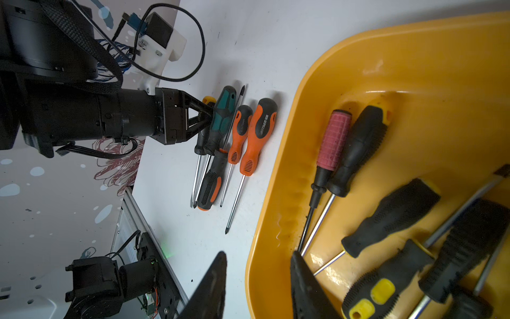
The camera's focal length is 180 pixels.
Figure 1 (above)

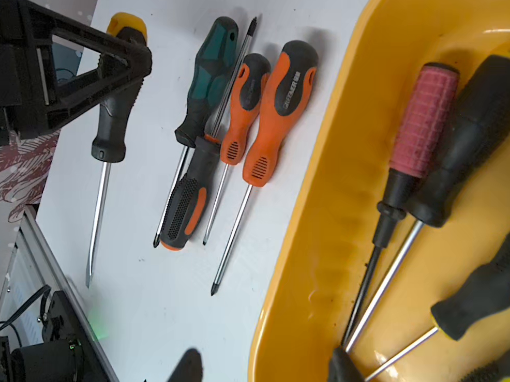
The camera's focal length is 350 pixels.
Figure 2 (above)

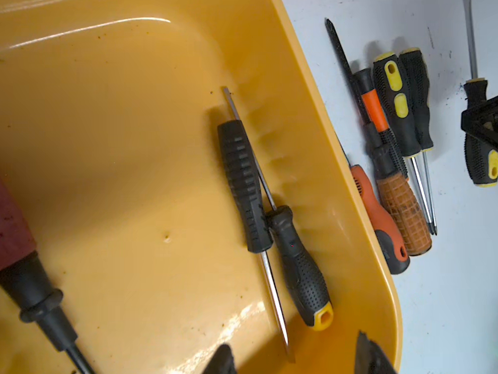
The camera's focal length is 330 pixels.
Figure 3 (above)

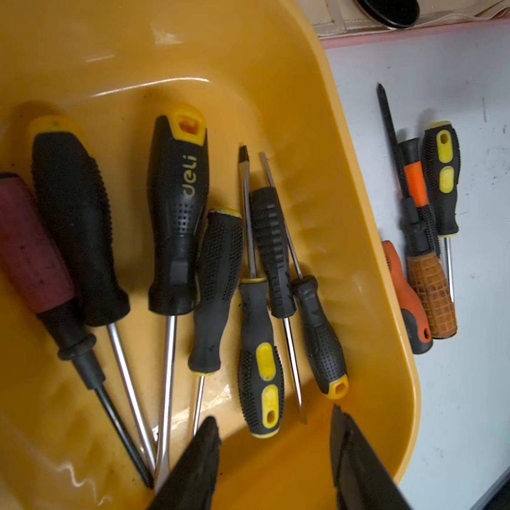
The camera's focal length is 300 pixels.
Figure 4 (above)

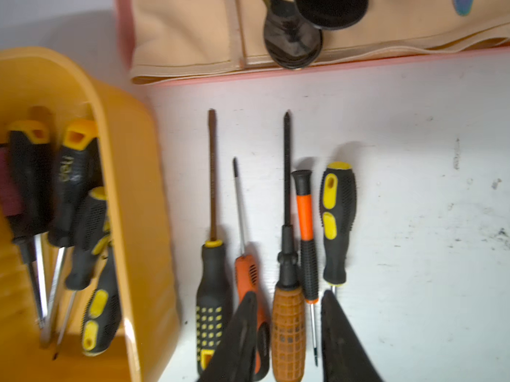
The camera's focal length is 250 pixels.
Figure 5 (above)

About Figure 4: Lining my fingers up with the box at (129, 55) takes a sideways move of 6.7 cm to the left.
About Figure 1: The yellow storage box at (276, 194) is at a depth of 16.3 cm.
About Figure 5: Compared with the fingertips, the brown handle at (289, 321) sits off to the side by 0.2 cm to the right.
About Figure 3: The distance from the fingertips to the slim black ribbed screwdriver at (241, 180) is 10.8 cm.
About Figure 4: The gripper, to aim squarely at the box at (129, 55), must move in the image up.
